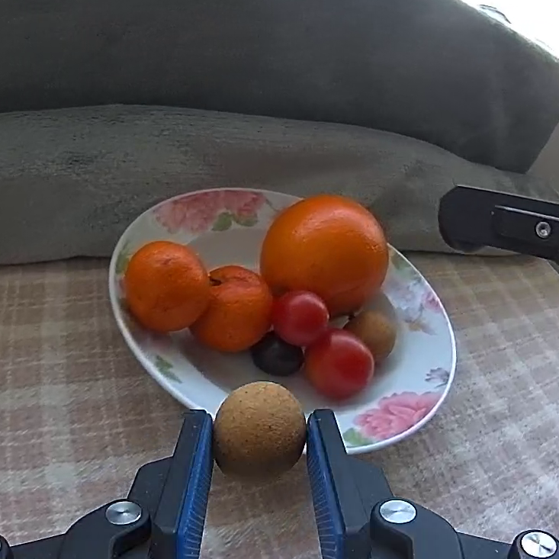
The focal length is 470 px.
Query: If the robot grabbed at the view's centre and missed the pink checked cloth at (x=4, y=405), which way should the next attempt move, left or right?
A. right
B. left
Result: B
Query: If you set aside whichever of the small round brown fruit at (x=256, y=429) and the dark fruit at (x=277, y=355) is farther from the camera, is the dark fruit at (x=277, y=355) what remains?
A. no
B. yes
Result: A
